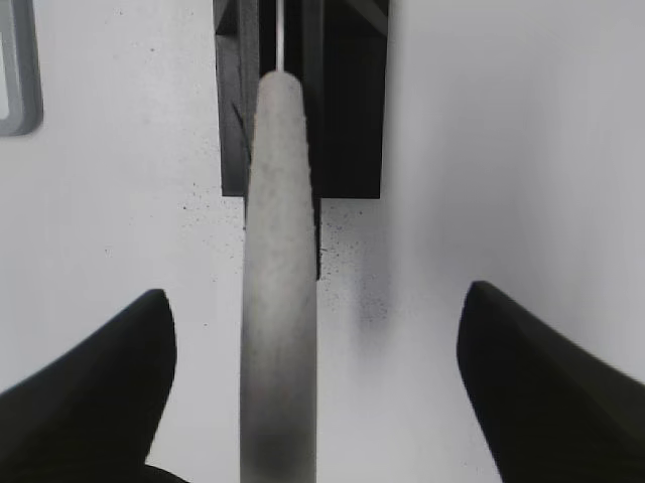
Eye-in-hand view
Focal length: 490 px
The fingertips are 5.3 inches off the table.
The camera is 9.6 inches above the table.
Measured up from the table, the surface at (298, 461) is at 5.8 inches.
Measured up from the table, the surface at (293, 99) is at 5.4 inches.
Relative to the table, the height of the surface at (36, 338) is 0.0 inches.
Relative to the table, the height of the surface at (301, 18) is 5.1 inches.
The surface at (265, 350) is 5.8 inches above the table.
